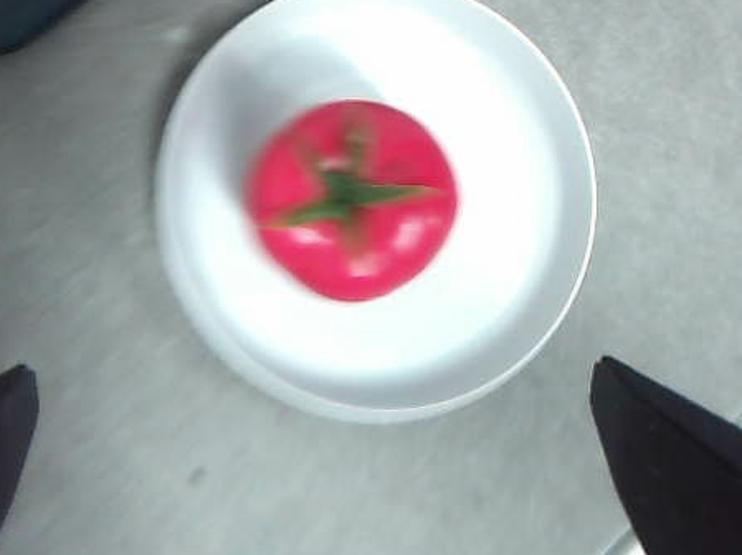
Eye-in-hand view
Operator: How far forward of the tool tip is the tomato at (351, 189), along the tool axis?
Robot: 15.8 centimeters
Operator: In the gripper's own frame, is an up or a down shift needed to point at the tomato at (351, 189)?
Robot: Down
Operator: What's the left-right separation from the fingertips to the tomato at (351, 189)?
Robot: Right: 1.1 centimeters
